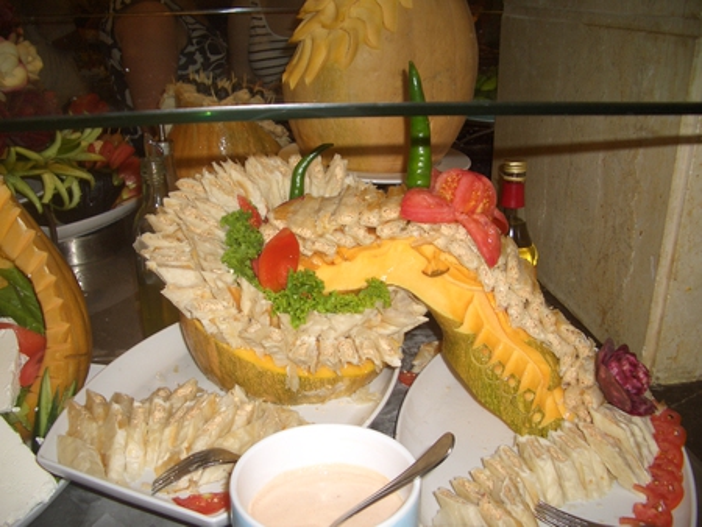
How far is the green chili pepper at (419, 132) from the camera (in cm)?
81.8
